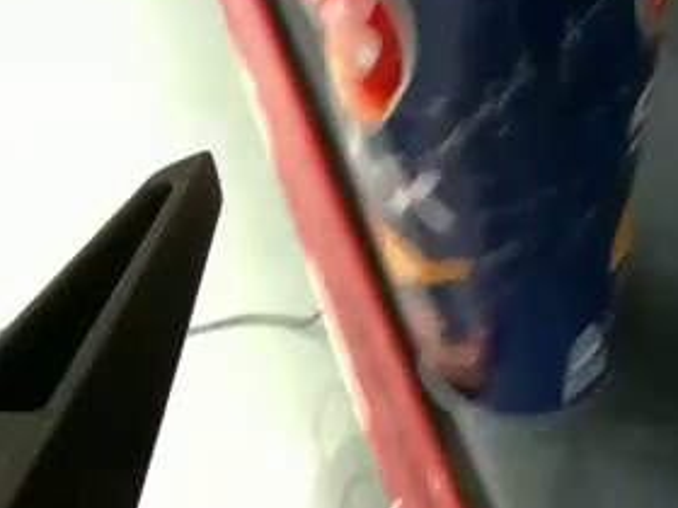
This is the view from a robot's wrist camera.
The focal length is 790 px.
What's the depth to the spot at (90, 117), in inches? approximately 64.9 in
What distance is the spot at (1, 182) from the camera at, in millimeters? approximately 1624 mm
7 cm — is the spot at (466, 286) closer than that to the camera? no
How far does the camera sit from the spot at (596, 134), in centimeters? approximately 13.0 cm
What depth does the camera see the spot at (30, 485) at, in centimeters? approximately 7.7 cm
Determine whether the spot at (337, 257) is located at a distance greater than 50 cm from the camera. no
